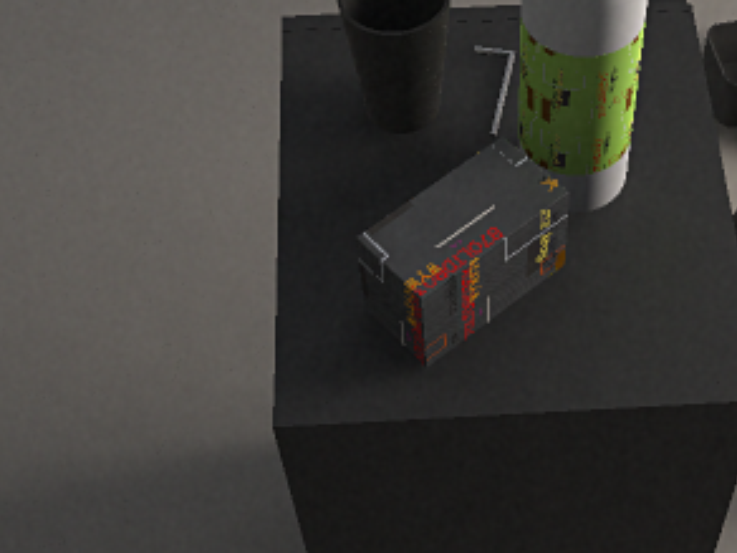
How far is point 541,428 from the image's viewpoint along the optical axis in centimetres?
89.5

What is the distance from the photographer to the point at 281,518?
1.56 metres

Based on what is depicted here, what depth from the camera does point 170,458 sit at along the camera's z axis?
1.62 metres

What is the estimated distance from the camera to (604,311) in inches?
36.22

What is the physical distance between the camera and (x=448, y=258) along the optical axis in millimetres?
858

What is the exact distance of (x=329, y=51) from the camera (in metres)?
1.07

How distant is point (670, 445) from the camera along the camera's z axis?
36.13 inches
